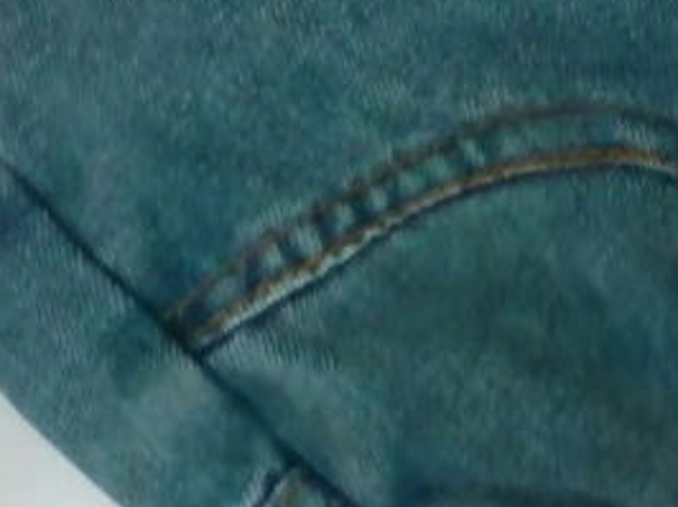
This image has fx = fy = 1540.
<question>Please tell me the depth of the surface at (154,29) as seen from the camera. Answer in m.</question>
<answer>0.303 metres.</answer>
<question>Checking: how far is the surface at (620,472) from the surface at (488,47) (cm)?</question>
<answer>8.4 centimetres.</answer>
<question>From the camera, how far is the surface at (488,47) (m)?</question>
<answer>0.291 metres.</answer>
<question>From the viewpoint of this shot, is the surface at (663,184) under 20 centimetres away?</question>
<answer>No.</answer>
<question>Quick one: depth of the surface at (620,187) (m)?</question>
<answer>0.287 metres.</answer>
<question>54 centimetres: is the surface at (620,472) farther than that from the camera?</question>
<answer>No.</answer>
